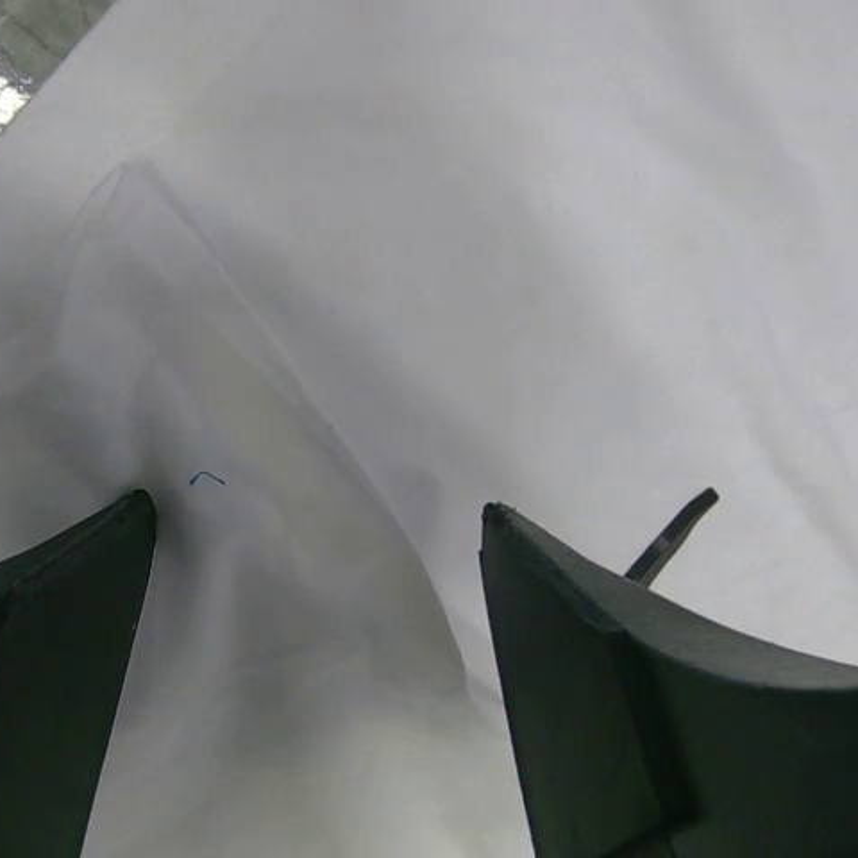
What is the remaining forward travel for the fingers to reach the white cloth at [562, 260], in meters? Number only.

0.066

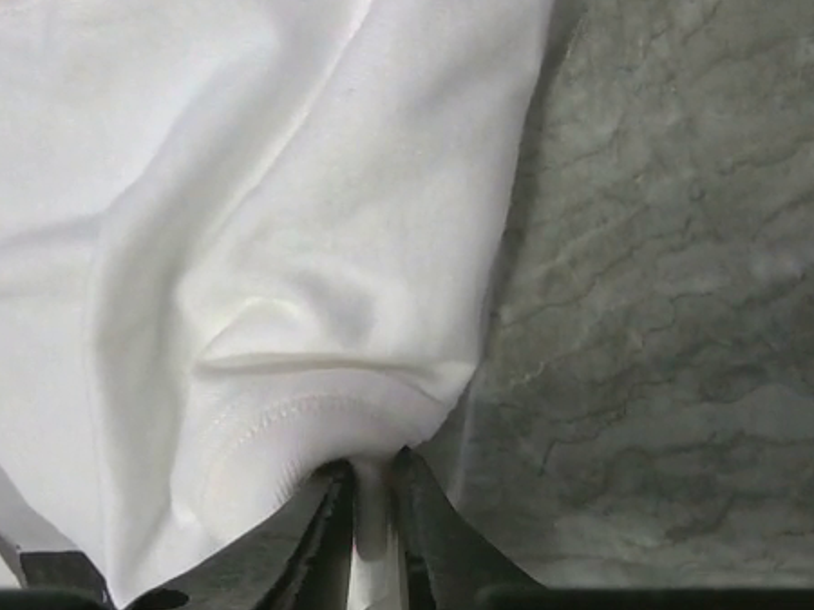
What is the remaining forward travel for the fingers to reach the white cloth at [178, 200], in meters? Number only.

0.044

